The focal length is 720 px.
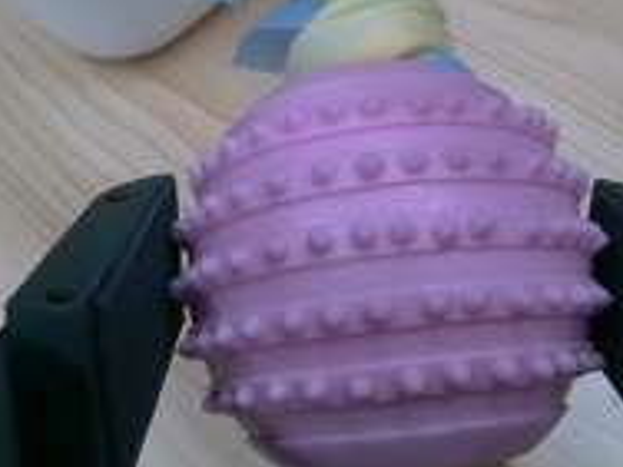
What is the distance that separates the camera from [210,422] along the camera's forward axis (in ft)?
0.684

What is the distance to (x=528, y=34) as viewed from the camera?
254 millimetres

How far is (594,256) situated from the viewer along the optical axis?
0.095m

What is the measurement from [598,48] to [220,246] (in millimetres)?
211

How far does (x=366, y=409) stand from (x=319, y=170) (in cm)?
2.5

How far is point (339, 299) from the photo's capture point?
74 millimetres

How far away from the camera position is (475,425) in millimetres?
75

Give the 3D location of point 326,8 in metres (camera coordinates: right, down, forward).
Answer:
(0.002, -0.031, 0.097)

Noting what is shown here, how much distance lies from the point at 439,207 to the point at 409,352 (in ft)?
0.051

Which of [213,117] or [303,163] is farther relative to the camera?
[213,117]

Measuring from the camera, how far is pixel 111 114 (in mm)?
251

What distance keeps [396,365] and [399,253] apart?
0.037 ft

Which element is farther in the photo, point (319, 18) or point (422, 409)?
point (319, 18)

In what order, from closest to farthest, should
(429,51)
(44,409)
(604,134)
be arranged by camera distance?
(44,409) < (429,51) < (604,134)

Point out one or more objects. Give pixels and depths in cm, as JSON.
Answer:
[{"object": "pink ball", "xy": [386, 283], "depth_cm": 7.4}]

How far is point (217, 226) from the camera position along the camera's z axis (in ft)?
0.279

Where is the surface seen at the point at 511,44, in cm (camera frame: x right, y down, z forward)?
(7.2, -6.7, 25.3)

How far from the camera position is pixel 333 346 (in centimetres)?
7.5
